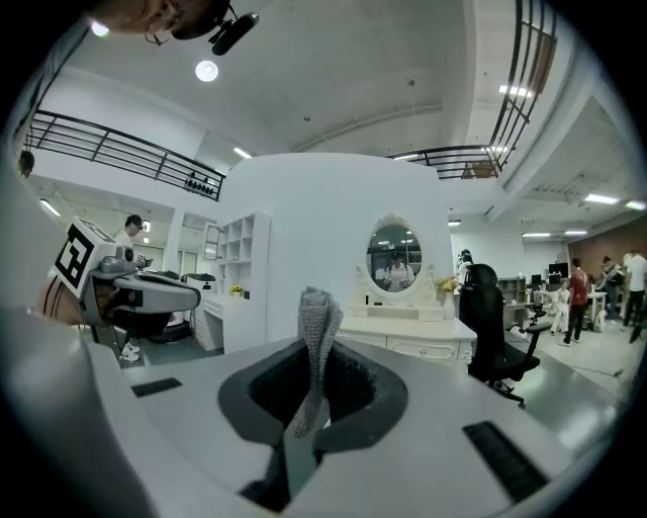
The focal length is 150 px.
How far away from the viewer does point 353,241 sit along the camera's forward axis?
1.383m

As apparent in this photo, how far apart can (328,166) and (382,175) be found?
69.0 cm

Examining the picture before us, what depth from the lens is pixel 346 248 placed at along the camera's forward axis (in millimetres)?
1410

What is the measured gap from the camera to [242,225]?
2.009 meters

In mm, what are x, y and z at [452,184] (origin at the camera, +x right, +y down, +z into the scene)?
(2470, -1442, 2179)

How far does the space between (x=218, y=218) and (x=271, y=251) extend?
2105 millimetres

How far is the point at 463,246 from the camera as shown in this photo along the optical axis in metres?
2.787

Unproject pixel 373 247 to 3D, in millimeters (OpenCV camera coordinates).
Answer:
(461, -122, 1301)

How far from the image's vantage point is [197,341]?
1783 mm

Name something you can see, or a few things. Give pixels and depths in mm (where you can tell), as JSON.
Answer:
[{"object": "cloth", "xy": [316, 342], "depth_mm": 89}, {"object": "oval mirror", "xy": [395, 257]}]

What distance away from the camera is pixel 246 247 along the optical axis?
1886 mm

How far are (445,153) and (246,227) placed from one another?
399.7 cm

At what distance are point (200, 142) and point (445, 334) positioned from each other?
5.638 meters

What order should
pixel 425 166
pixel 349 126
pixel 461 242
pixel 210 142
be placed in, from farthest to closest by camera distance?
pixel 349 126 → pixel 210 142 → pixel 461 242 → pixel 425 166

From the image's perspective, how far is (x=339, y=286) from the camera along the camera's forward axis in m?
1.402

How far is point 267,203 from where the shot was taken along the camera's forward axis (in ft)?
6.957

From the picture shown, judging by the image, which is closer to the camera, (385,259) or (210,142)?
(385,259)

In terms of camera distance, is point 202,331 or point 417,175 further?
point 202,331
